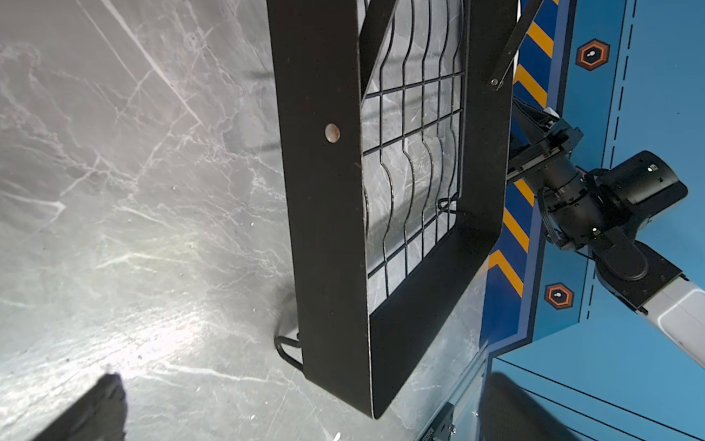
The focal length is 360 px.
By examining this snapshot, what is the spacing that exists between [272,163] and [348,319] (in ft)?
0.313

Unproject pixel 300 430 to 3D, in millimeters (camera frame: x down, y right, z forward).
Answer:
(151, -43, 293)

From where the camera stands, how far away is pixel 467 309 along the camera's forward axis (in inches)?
25.05

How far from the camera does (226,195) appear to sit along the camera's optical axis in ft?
0.629

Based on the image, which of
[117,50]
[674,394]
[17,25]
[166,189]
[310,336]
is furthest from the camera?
[674,394]

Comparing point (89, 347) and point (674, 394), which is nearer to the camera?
point (89, 347)

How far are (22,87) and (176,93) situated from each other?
0.192 ft

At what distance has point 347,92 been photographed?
0.503 ft

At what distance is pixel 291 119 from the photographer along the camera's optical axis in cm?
17.5

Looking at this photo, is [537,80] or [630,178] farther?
[537,80]

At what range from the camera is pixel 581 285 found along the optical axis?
2.314 feet

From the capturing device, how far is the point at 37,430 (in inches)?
5.37

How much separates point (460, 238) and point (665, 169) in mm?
262

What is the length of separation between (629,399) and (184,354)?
0.772 metres

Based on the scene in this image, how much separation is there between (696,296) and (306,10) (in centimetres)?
49.3

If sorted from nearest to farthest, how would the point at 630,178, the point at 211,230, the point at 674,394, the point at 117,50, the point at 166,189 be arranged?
the point at 117,50 → the point at 166,189 → the point at 211,230 → the point at 630,178 → the point at 674,394

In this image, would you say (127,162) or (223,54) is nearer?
(127,162)

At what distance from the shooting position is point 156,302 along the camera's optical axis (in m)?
0.169

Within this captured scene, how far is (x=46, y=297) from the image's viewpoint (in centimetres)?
12.9

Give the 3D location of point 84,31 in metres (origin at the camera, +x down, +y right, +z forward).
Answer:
(-0.068, -0.103, 0.122)

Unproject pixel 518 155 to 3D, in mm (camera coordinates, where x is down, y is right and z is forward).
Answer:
(-84, 215, 508)

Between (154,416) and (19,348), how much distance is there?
77 millimetres

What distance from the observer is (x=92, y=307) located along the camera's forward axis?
0.145 m
